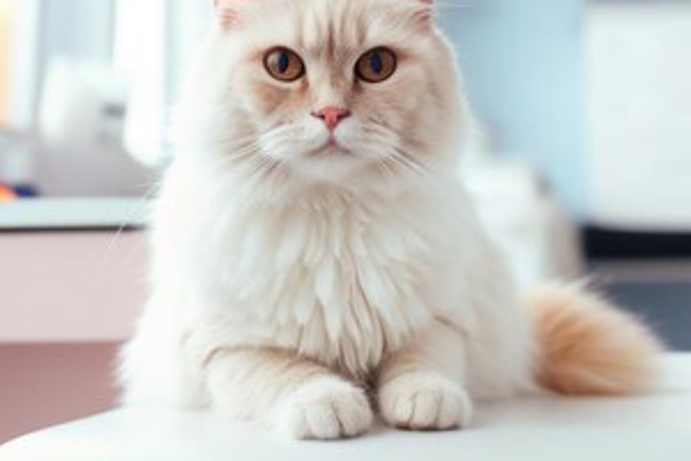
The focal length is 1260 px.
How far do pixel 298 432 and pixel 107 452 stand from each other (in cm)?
13

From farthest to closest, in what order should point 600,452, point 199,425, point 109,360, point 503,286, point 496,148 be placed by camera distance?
point 496,148, point 109,360, point 503,286, point 199,425, point 600,452

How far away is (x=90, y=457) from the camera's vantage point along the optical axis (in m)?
0.81

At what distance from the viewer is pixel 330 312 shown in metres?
1.03

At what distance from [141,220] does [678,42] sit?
420 cm

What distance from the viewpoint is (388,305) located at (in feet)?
3.38

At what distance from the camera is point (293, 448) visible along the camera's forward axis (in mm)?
827

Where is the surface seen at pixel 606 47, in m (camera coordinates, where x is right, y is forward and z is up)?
(1.07, 5.16, 0.75)

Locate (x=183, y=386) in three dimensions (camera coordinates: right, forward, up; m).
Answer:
(-0.14, 1.06, -0.13)

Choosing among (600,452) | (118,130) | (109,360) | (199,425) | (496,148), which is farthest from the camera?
(496,148)

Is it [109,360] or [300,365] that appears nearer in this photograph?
[300,365]

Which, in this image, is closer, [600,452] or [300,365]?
[600,452]

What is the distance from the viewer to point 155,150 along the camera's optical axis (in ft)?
10.6

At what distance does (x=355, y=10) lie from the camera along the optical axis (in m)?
1.04

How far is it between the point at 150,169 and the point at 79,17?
0.90 feet

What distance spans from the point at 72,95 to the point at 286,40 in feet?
2.95

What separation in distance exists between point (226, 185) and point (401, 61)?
0.59ft

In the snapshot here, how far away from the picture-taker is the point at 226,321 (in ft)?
3.39

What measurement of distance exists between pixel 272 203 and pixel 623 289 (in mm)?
4616

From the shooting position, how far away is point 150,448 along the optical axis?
2.72 feet

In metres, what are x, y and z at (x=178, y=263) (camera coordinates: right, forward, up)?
(-0.14, 1.07, -0.03)

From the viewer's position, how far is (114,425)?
948mm

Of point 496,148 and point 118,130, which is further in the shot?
point 496,148
